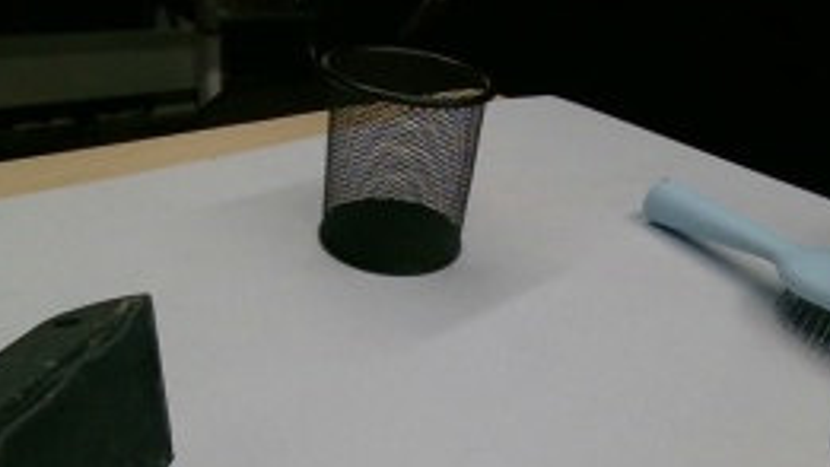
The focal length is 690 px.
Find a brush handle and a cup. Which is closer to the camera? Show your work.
Brush handle: at (678, 211), depth ≈ 45.7 cm
Cup: at (376, 201), depth ≈ 35.2 cm
Depths: 35.2 < 45.7
Closer: cup
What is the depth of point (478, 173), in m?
0.517
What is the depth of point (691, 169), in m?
0.593
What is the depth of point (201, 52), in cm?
170.2
